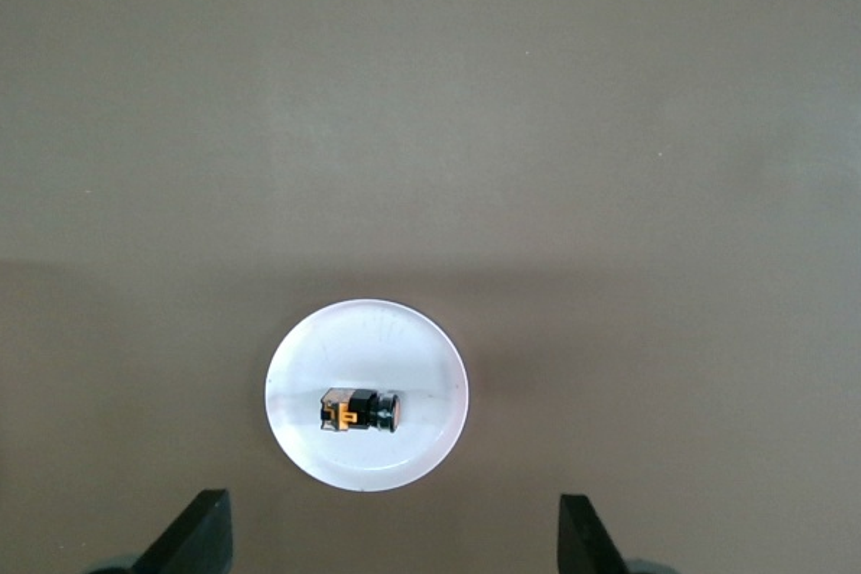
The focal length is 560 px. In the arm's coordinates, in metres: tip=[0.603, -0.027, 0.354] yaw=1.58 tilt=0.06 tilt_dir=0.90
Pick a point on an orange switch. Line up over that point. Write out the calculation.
Orange switch: at (358, 412)
Where the gripper would land: (402, 312)
Gap right in the picture ≈ -0.040 m
Gap up in the picture ≈ -0.084 m
Picture right, in the arm's axes = (cos(yaw), sin(yaw)) = (cos(1.58), sin(1.58)) = (-0.009, 1.000)
Picture up, in the arm's axes = (-sin(yaw), cos(yaw)) = (-1.000, -0.009)
Move = gap right · picture right + gap up · picture up = -0.040 · (-0.009, 1.000) + (-0.084) · (-1.000, -0.009) = (0.084, -0.039) m
Target = tip + move = (0.603, -0.027) + (0.084, -0.039) = (0.687, -0.066) m
Length of the move = √(0.084² + (-0.039)²) = 0.093 m
Lined up before the move (within 0.02 m)? 0.093 ≥ 0.02, so no
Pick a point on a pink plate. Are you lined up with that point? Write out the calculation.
Pink plate: at (412, 346)
Where the gripper would land: (402, 312)
Gap right in the picture ≈ 0.009 m
Gap up in the picture ≈ -0.034 m
Picture right, in the arm's axes = (cos(yaw), sin(yaw)) = (cos(1.58), sin(1.58)) = (-0.009, 1.000)
Picture up, in the arm's axes = (-sin(yaw), cos(yaw)) = (-1.000, -0.009)
Move = gap right · picture right + gap up · picture up = 0.009 · (-0.009, 1.000) + (-0.034) · (-1.000, -0.009) = (0.034, 0.009) m
Target = tip + move = (0.603, -0.027) + (0.034, 0.009) = (0.637, -0.018) m
Length of the move = √(0.034² + 0.009²) = 0.035 m
Lined up (within 0.02 m)? 0.035 ≥ 0.02, so no
